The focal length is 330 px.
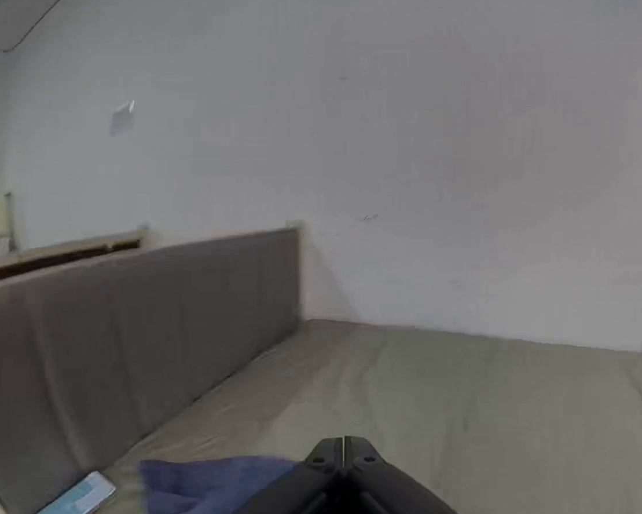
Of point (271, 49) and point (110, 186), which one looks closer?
point (271, 49)

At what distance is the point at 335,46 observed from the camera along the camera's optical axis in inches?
44.69

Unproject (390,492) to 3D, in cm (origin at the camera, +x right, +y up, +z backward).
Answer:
(1.7, -5.9, -6.7)

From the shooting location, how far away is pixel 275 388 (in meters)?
0.79

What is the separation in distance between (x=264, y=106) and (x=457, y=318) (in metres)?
1.11

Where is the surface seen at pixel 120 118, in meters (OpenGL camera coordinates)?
(-1.131, 0.819, -1.574)

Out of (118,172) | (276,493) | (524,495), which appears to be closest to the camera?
(276,493)

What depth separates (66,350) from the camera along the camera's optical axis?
1.390 feet

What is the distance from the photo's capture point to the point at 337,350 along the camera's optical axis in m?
1.03

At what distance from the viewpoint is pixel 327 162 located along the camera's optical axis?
1206mm

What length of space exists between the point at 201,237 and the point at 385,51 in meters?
1.09

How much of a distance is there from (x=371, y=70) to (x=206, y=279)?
0.93 meters

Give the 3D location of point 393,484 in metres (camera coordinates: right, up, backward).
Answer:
(0.019, -0.059, -0.070)

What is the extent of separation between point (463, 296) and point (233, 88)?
126.9 centimetres

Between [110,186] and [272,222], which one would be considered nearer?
[272,222]

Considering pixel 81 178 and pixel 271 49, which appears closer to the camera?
pixel 271 49

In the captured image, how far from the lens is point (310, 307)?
1315mm

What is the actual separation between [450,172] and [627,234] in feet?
2.28

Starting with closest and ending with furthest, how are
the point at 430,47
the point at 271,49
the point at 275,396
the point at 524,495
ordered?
the point at 524,495 < the point at 275,396 < the point at 430,47 < the point at 271,49

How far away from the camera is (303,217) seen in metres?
1.27

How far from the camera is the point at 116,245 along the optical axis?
1511 mm

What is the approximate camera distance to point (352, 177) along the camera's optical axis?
117.9cm

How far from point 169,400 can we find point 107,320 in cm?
24.0
